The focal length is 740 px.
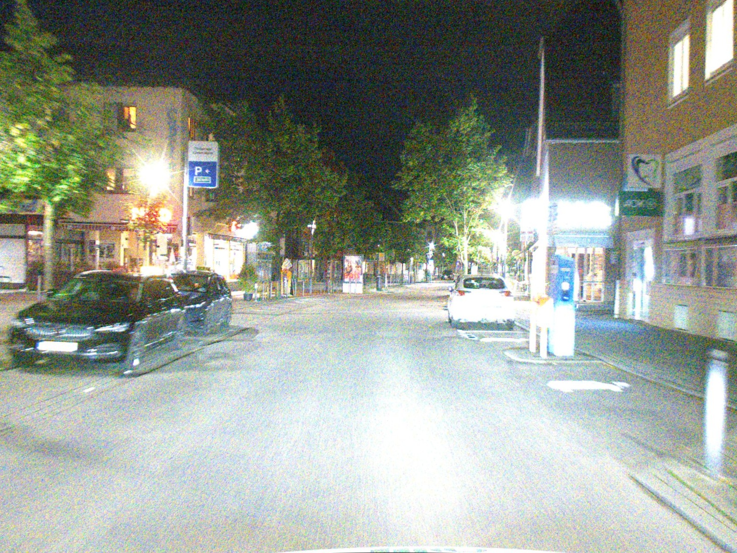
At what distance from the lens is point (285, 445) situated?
6825 millimetres

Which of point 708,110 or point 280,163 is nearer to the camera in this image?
point 708,110

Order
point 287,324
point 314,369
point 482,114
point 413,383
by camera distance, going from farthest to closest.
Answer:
point 482,114 > point 287,324 > point 314,369 > point 413,383

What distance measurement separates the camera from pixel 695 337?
16759 mm

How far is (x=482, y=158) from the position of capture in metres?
39.2

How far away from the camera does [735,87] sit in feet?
53.5

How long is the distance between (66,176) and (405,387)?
33.3 feet

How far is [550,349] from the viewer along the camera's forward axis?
13.7 metres

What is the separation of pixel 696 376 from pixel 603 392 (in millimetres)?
1962

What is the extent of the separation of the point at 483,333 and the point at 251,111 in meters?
22.8

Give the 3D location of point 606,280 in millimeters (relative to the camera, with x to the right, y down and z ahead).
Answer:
(10017, 182, 31041)

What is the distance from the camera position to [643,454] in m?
6.31

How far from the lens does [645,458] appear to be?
6181 millimetres

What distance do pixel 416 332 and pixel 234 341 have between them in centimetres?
490

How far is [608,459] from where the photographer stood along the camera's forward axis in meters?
6.17

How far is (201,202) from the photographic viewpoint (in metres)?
41.2

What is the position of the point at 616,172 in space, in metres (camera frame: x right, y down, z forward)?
(10.39, -4.18, 30.91)

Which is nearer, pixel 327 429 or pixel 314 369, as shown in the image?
pixel 327 429

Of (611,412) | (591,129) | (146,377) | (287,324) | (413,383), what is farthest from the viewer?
(591,129)

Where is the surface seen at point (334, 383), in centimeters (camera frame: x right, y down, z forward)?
(-48, 144, 1052)

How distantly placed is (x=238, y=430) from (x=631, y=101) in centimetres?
2103

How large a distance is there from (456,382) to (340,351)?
448 cm

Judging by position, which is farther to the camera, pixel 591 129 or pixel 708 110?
pixel 591 129
